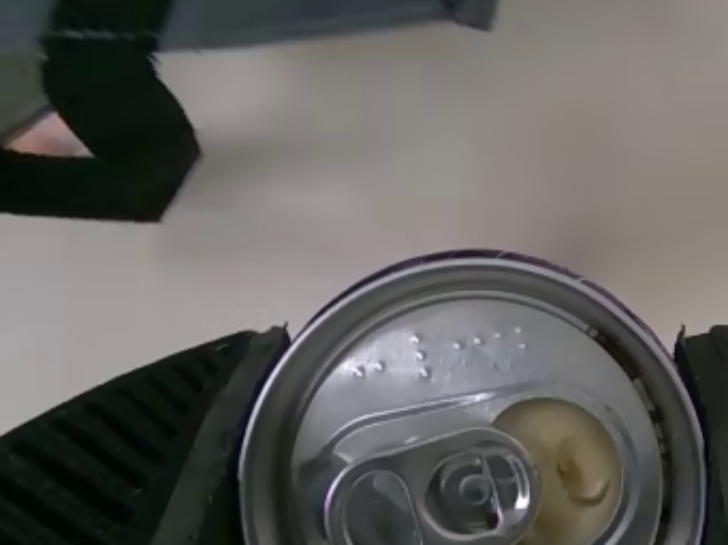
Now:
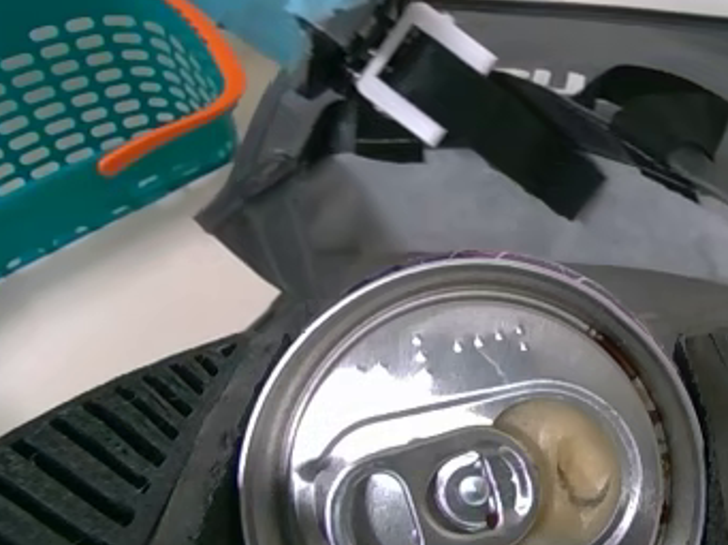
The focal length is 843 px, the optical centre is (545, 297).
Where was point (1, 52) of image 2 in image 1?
out of view
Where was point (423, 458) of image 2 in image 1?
moved
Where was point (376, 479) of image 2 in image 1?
moved
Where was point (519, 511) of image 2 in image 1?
moved
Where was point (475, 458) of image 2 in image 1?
moved
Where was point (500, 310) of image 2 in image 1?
moved
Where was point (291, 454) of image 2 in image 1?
moved
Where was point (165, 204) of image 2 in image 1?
out of view
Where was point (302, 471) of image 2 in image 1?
moved
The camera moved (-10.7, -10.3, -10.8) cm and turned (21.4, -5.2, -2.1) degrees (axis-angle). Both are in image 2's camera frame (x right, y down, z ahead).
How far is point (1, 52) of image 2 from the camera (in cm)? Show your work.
In image 1: out of view, so can't triangulate
Depth by eye ≈ 71.6 cm
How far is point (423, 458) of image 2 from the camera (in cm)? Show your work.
In image 1: it moved, so can't triangulate
Depth by eye ≈ 9.4 cm
